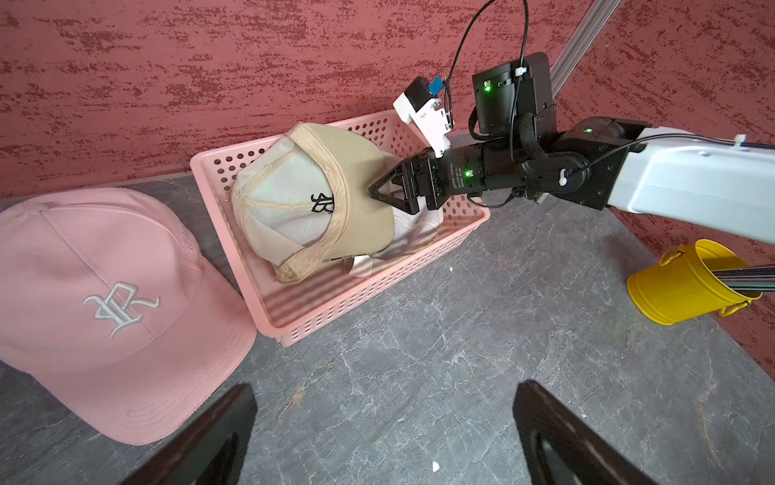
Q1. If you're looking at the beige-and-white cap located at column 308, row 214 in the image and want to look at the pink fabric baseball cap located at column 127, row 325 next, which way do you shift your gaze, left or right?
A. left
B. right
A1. A

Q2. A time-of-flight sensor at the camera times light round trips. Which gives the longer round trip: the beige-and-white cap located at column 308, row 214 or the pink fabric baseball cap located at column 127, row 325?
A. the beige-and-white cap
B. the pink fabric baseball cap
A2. A

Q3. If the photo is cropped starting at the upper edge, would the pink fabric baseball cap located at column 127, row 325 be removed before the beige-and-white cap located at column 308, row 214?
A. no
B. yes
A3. A

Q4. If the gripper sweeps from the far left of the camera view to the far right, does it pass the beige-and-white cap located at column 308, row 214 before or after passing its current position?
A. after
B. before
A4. B

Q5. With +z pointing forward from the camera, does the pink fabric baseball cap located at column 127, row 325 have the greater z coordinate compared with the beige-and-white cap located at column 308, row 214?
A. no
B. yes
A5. A

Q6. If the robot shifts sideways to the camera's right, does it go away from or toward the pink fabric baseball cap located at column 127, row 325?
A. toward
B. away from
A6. B

